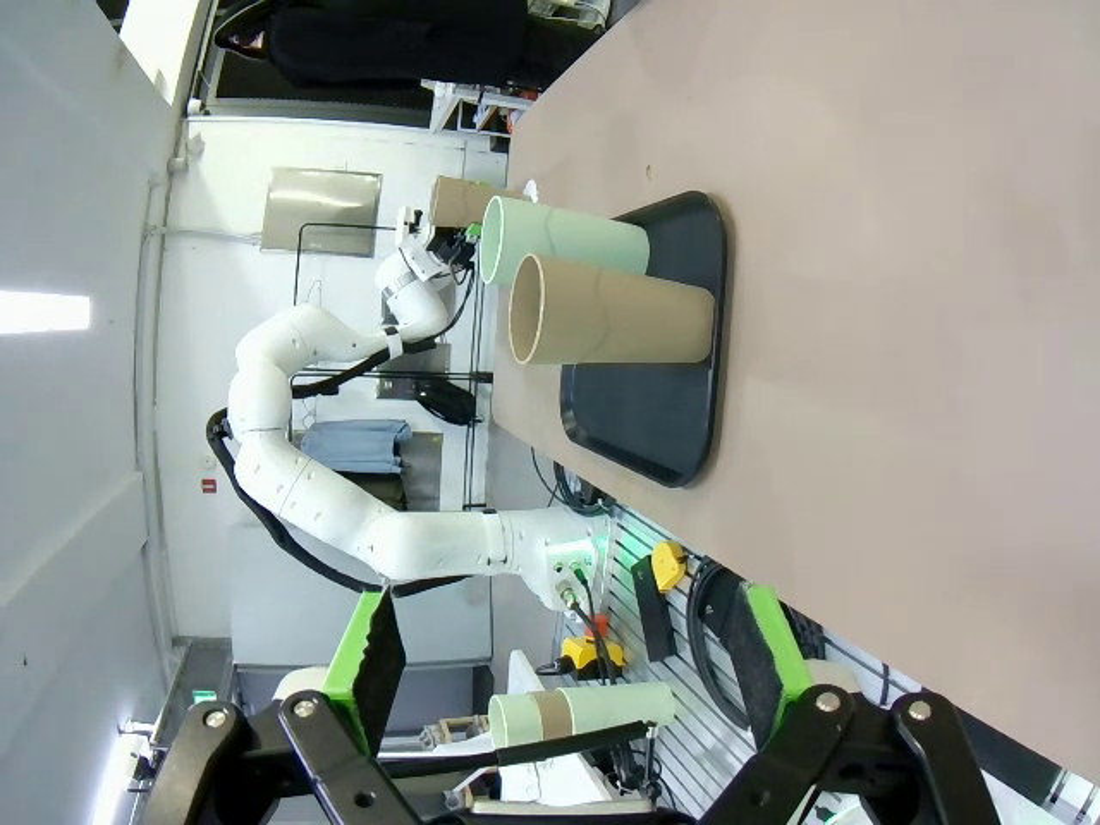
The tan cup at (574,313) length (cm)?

Around 16.7 cm, longest side.

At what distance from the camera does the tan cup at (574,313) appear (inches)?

17.3 in, roughly.

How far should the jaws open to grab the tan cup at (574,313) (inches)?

I'd estimate 2.8 in.

